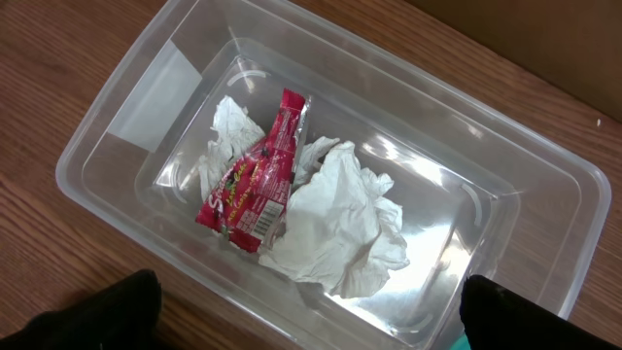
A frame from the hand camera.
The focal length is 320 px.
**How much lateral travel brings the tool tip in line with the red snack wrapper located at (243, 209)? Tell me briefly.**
0.057 m left or so.

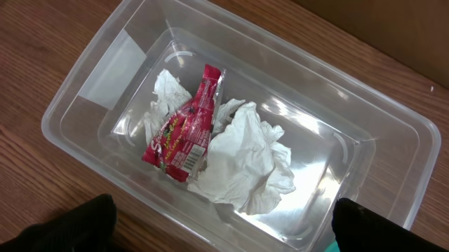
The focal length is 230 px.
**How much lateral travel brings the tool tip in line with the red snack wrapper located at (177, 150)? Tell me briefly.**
0.055 m left or so.

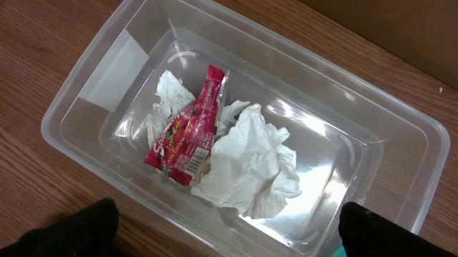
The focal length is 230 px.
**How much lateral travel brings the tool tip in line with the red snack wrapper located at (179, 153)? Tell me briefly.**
0.057 m left or so.

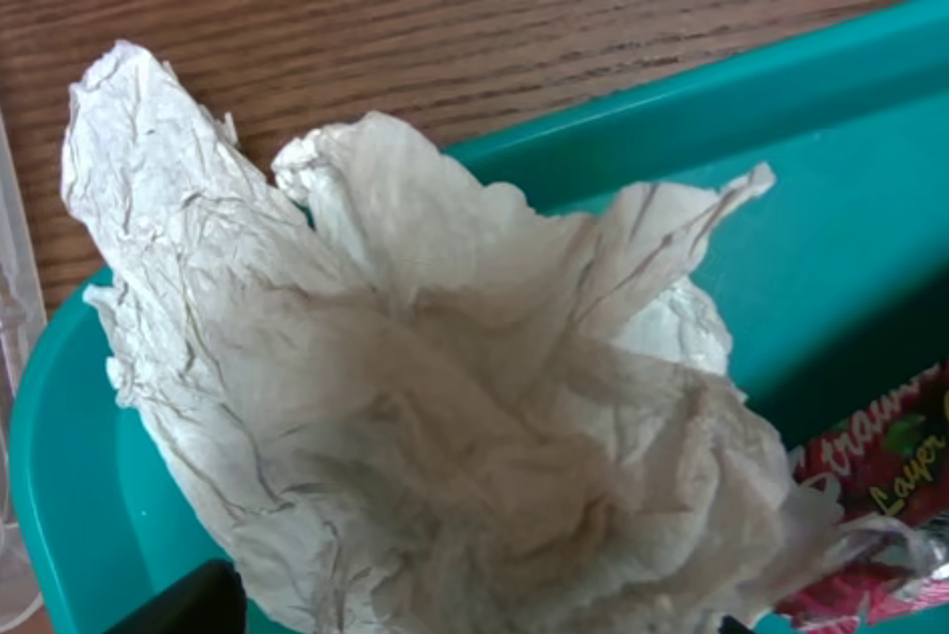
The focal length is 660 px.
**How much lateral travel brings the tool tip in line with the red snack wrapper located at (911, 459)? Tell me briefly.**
0.080 m right or so.

